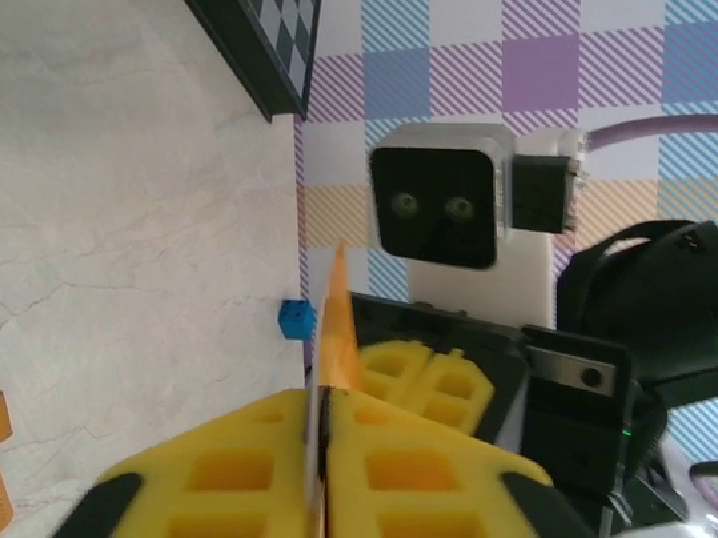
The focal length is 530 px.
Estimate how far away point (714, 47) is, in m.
0.583
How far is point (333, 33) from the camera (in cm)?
70.2
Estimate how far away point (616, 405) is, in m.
0.157
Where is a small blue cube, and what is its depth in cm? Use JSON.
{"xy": [297, 317], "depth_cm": 60.1}
